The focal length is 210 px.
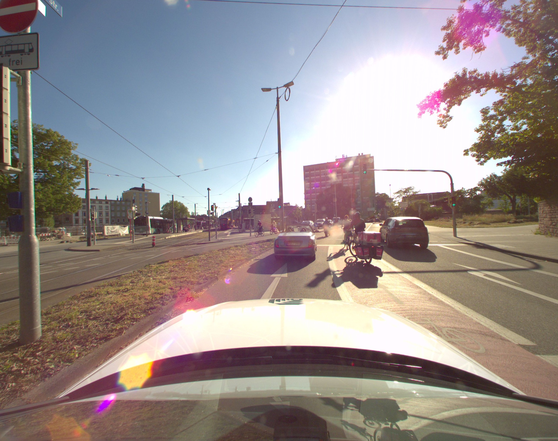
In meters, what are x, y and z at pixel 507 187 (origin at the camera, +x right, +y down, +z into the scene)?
(15.24, -2.12, 14.17)

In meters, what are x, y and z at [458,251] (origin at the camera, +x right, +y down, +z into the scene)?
(7.94, 1.45, 9.46)

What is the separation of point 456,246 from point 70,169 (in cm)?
6303

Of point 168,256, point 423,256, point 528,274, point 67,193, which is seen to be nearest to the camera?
point 528,274

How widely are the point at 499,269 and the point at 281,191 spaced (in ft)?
41.5

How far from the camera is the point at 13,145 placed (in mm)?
2281

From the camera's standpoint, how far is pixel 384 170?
16.7 m

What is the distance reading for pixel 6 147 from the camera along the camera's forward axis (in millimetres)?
2286

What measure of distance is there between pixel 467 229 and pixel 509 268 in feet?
61.9

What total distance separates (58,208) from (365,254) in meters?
53.6

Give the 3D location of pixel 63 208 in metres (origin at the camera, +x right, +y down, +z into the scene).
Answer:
(-39.59, -1.84, 37.74)

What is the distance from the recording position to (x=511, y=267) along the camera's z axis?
637 cm

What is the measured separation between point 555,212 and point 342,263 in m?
15.6

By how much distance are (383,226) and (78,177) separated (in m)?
61.3

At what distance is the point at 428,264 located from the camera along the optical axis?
6.92 meters

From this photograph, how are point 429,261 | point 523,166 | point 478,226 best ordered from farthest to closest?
point 478,226 > point 523,166 > point 429,261

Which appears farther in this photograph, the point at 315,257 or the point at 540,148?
the point at 540,148

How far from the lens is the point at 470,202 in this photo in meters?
75.5

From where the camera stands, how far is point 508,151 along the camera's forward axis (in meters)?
12.9

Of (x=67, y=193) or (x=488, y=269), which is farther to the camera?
(x=67, y=193)

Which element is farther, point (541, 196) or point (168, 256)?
point (541, 196)

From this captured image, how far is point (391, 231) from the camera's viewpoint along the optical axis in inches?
424

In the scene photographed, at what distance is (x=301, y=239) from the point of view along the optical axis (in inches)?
308
